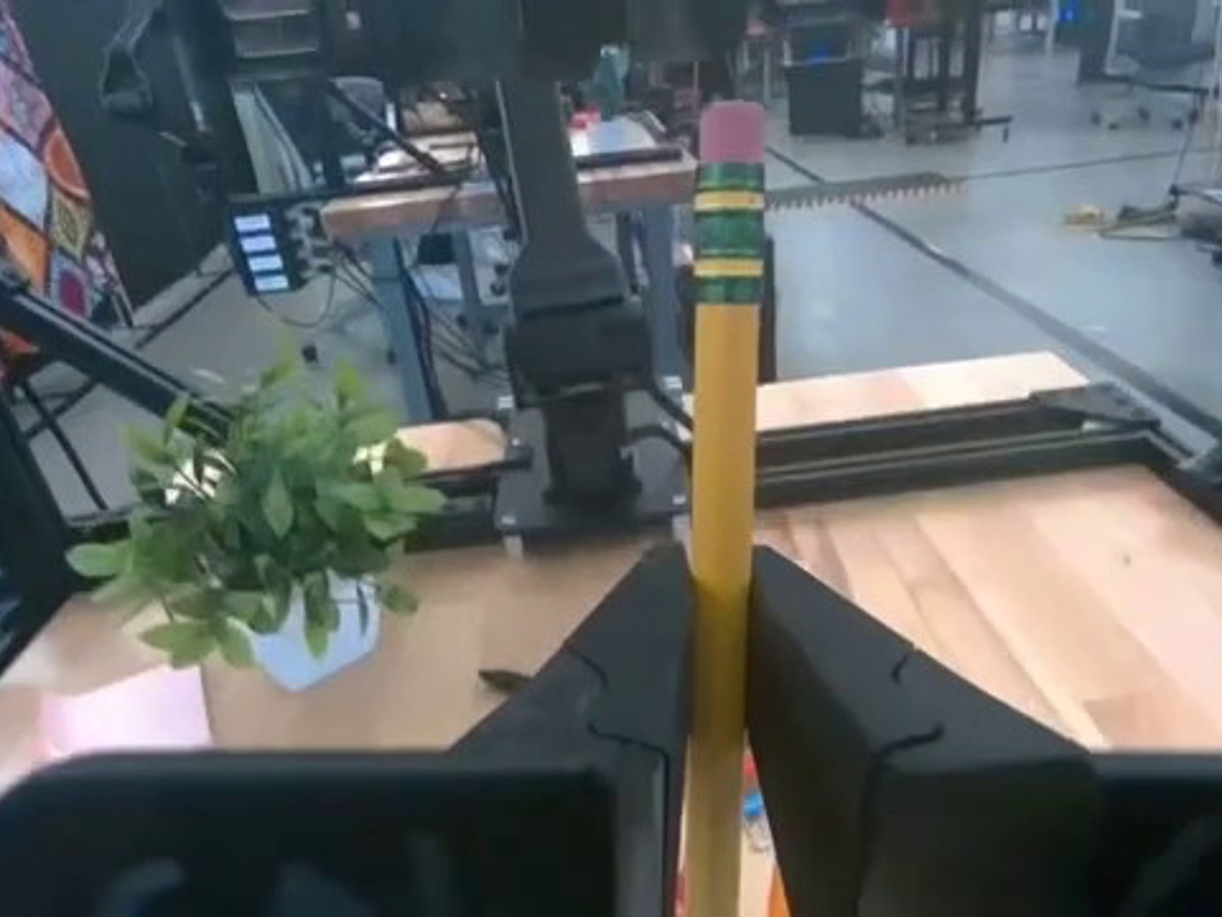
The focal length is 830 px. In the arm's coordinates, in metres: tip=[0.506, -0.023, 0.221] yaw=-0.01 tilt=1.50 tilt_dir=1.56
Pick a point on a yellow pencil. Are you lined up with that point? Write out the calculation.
Yellow pencil: pixel (716, 383)
Spot straight below the gripper: (718, 597)
Gap right in the picture: about 0.001 m
Gap up in the picture: about 0.001 m
Picture right, in the arm's axes = (cos(yaw), sin(yaw)) = (cos(-0.01), sin(-0.01)) = (1.000, -0.010)
Picture up, in the arm's axes = (-sin(yaw), cos(yaw)) = (0.010, 1.000)
Move = gap right * picture right + gap up * picture up = 0.001 * (1.000, -0.010) + 0.001 * (0.010, 1.000) = (0.001, 0.001) m
Goal = tip + move = (0.506, -0.023) + (0.001, 0.001) = (0.507, -0.022) m
Length of the move = sqrt(0.001^2 + 0.001^2) = 0.001 m
Lined up (within 0.02 m)? 0.001 < 0.02, so yes
